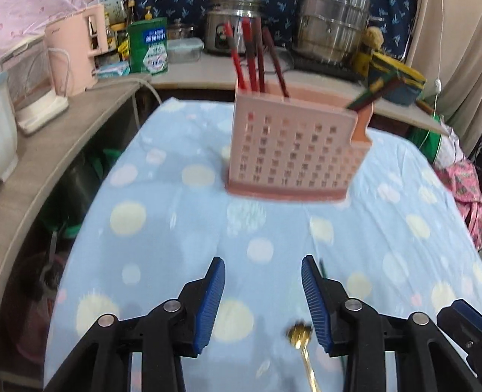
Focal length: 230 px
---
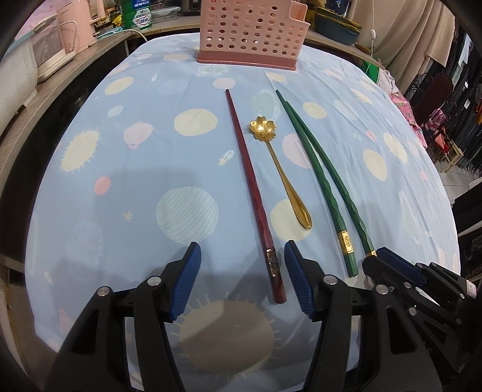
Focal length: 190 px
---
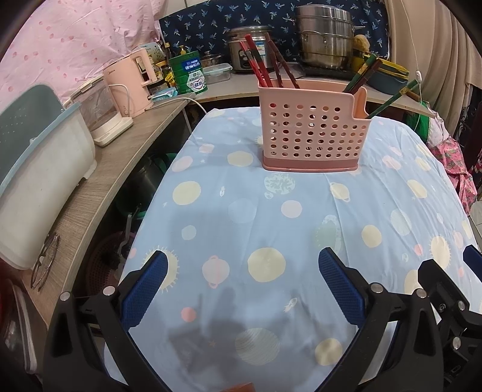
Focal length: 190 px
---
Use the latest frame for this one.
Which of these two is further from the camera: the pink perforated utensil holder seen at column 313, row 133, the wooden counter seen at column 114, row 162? The wooden counter.
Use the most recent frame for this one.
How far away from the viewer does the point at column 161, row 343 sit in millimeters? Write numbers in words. One hundred fifty-seven millimetres.
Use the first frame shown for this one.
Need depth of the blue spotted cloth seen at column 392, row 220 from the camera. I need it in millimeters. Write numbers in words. Three hundred seven millimetres.
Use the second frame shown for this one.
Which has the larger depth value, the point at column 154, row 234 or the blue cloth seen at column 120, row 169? The blue cloth seen at column 120, row 169.
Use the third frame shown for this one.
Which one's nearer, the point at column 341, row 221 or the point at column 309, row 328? The point at column 309, row 328.
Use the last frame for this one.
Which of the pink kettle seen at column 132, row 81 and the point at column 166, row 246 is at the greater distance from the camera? The pink kettle seen at column 132, row 81.
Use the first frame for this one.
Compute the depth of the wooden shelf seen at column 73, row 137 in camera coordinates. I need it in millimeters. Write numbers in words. Three hundred thirty-three millimetres.
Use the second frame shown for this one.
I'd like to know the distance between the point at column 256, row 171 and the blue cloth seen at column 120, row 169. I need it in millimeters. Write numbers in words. One hundred twenty-six millimetres.
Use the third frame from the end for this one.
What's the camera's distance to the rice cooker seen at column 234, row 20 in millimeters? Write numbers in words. Six hundred sixty-five millimetres.
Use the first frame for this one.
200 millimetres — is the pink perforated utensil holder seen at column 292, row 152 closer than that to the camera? No.
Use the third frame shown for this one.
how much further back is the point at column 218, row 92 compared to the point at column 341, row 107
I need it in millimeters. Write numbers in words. Four hundred eighteen millimetres.
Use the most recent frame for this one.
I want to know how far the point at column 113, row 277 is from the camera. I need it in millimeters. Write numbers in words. Five hundred eleven millimetres.
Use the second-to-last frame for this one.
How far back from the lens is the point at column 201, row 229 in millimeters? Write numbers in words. One hundred thirty millimetres.
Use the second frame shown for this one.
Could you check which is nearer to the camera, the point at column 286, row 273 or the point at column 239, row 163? The point at column 286, row 273.
